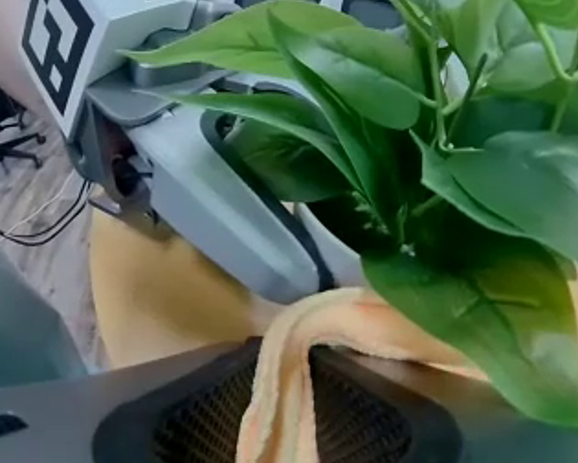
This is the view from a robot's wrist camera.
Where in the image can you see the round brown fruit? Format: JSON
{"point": null}

the depth at the cloth seen at (283, 410) (millimeters)? Format: JSON
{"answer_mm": 101}

